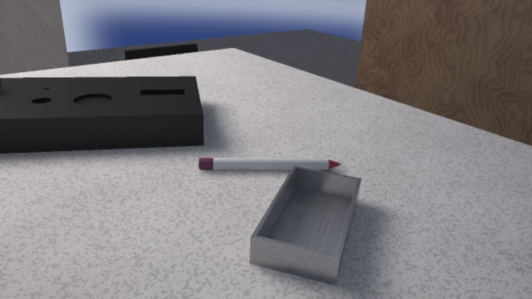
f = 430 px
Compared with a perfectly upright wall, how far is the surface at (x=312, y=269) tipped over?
~0 degrees
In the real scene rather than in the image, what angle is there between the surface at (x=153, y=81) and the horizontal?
~0 degrees
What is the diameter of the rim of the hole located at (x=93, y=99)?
~3 cm
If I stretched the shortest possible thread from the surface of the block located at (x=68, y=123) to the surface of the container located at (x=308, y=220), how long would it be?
~8 cm
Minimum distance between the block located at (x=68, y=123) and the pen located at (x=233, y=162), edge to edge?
~3 cm
